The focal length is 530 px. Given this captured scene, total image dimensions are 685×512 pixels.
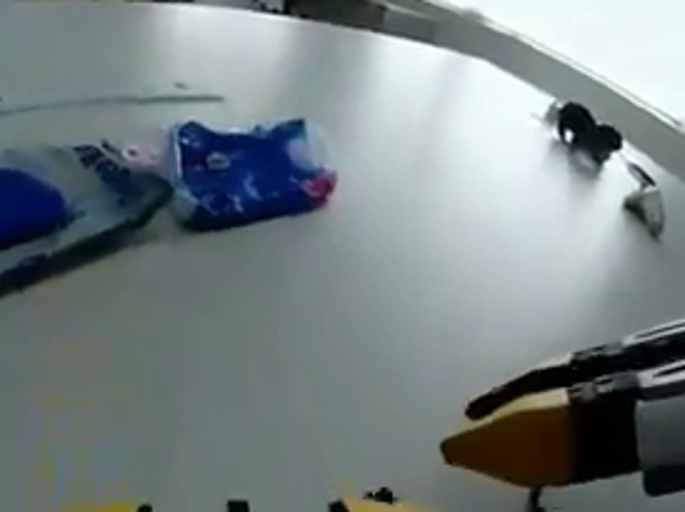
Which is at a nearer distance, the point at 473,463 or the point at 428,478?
the point at 473,463

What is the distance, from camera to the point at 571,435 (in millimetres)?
142

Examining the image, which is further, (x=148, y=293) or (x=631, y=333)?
(x=631, y=333)

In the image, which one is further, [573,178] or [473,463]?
[573,178]

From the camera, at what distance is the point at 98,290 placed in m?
0.24

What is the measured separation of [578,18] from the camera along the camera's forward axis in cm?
210.5

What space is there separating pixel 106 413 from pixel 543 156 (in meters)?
0.80

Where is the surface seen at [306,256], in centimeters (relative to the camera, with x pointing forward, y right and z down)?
(32.7, -2.2, 0.0)

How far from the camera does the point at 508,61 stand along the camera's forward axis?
234.6cm

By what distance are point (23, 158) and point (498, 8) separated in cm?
258.2

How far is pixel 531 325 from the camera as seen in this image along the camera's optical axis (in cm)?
35.3

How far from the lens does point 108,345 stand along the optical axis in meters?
0.21

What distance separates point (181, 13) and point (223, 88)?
1.632ft

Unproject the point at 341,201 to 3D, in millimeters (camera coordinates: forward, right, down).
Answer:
(409, 0, -42)

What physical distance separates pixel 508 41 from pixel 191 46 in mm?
2058

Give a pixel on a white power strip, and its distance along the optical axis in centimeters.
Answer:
[61,98], 41.8 centimeters

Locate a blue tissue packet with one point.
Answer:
(248,168)

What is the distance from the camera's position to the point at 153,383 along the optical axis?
0.20 metres

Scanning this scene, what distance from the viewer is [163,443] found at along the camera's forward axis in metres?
0.18

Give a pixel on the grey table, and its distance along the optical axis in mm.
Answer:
(123,393), 194 mm
